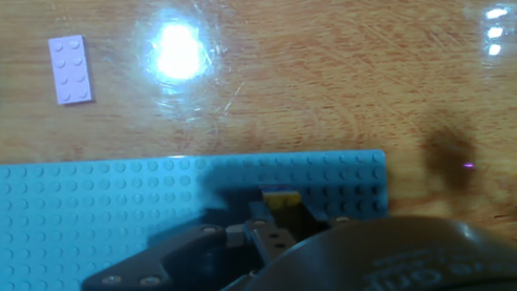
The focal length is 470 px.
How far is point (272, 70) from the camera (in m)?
0.240
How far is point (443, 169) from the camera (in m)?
0.240
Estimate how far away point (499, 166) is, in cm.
24.1
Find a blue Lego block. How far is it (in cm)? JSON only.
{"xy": [18, 227], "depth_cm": 23.1}
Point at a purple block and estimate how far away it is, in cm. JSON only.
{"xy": [66, 47], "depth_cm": 23.0}
